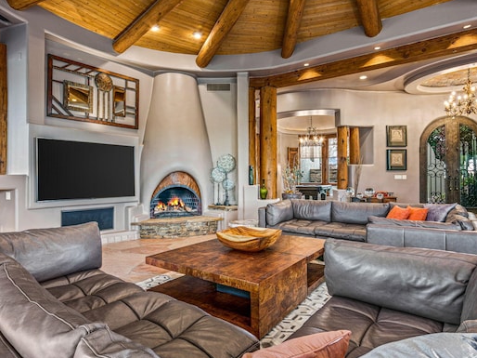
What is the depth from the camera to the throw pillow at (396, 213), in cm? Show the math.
Edges: (388, 212), (409, 214)
Real span across the view ~ 28.5 cm
Span in the image = sqrt((409 - 388)**2 + (214 - 212)**2) = 21 px
Focal length ~ 310 px
Distance from the camera = focal length * real span / span in the image = 310 * 28.5 / 21 = 420.7 cm
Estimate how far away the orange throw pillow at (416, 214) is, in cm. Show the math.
Edges: (408, 213), (427, 213)
Real span across the view ~ 23.7 cm
Span in the image = 427 - 408 = 19 px
Distance from the camera = focal length * real span / span in the image = 310 * 23.7 / 19 = 386.7 cm
